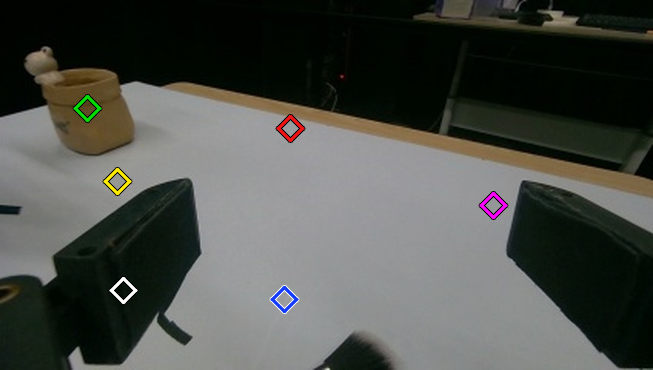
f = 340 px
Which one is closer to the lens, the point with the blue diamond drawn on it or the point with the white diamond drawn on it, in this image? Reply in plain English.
That would be the point with the white diamond drawn on it.

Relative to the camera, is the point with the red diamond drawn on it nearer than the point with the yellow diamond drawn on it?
Nope

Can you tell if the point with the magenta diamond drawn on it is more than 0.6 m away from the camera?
Nope

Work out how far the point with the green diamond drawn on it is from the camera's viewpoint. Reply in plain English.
The point with the green diamond drawn on it sits about 0.347 m away.

